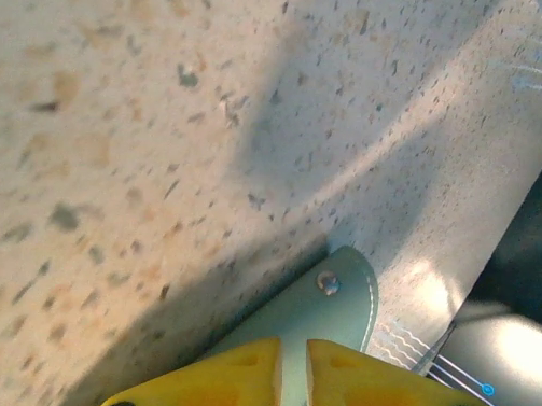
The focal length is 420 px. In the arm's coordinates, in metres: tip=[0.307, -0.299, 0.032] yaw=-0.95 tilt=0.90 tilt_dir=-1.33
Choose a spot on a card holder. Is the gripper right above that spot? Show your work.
Card holder: pixel (342, 304)
Spot straight below the gripper: (228, 306)
Gap right in the picture ≈ 0.026 m
Gap up in the picture ≈ -0.013 m
Picture right, in the arm's axes = (cos(yaw), sin(yaw)) = (cos(-0.95), sin(-0.95)) = (0.582, -0.813)
Picture up, in the arm's axes = (-sin(yaw), cos(yaw)) = (0.813, 0.582)
Move = gap right * picture right + gap up * picture up = 0.026 * (0.582, -0.813) + (-0.013) * (0.813, 0.582) = (0.005, -0.029) m
New position = tip + move = (0.307, -0.299) + (0.005, -0.029) = (0.312, -0.328) m
Distance to move = sqrt(0.005^2 + (-0.029)^2) = 0.029 m
Lined up (within 0.02 m)? 0.029 >= 0.02, so no
